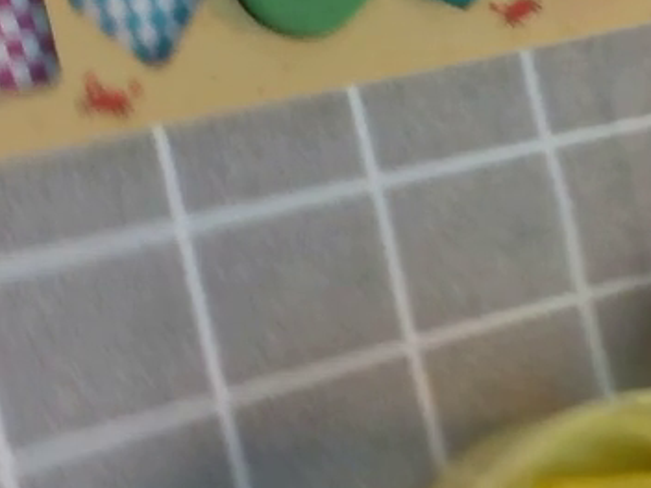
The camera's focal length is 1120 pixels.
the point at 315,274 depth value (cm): 27
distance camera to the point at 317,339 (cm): 27
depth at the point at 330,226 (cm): 27
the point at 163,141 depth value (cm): 26
